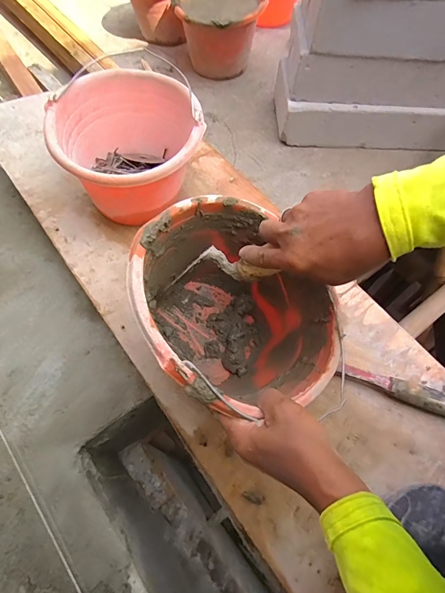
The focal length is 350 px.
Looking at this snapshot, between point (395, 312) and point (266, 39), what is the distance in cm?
97.1

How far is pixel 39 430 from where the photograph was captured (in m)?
0.534

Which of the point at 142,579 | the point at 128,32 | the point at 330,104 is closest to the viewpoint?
the point at 142,579

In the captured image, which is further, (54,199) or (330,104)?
(330,104)

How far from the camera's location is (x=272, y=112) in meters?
0.915

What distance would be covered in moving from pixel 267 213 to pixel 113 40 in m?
1.050

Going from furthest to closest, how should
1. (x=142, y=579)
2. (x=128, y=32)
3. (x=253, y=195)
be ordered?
(x=128, y=32) → (x=253, y=195) → (x=142, y=579)

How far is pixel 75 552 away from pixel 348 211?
1.766 ft

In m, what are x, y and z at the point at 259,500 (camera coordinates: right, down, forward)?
(0.045, 0.254, 0.434)

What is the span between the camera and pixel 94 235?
606mm

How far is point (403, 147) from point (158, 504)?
102.4cm

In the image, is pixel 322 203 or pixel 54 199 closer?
pixel 322 203

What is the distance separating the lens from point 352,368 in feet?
1.676

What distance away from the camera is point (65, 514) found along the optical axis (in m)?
0.484

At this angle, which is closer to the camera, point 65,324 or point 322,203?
point 322,203

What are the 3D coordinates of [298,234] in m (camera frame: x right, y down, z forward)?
(0.067, -0.055, 0.308)

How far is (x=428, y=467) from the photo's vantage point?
1.562 feet

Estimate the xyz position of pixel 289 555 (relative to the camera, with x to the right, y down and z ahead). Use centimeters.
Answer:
(8.0, 30.7, 41.4)

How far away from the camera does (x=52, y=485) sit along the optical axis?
0.499 m

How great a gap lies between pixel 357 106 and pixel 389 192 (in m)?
0.626

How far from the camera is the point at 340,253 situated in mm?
291

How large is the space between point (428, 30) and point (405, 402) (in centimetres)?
67.2

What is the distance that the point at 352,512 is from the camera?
25.2 centimetres
